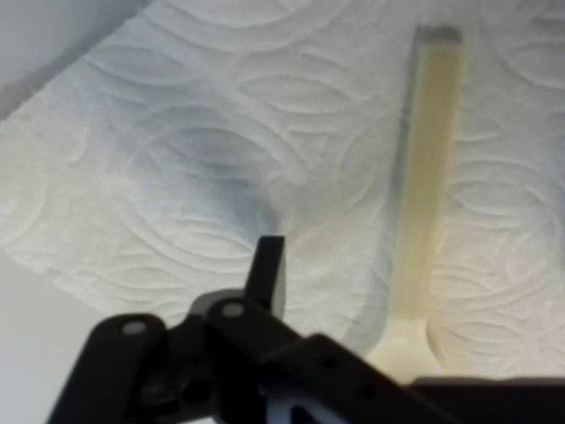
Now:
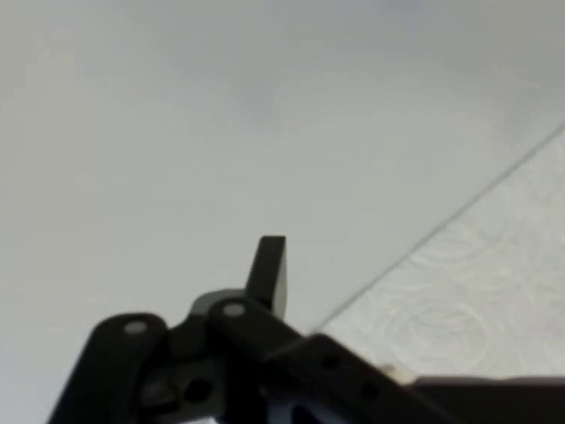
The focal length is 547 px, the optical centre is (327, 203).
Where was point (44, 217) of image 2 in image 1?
out of view
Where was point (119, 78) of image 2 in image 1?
out of view
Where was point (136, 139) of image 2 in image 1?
out of view
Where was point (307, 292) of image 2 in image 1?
[316, 93]
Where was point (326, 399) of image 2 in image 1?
on the gripper
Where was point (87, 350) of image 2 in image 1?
on the gripper
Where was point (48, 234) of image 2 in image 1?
out of view
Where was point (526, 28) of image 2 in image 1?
out of view
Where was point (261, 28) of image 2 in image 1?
out of view
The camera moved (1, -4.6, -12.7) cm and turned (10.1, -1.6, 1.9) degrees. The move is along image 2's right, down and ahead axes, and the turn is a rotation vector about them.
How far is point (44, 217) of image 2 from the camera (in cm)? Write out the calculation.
Same point in image 1: out of view, so can't triangulate
Depth ≈ 25.5 cm
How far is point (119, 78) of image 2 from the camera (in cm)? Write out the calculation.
Same point in image 1: out of view, so can't triangulate
Depth ≈ 21.9 cm
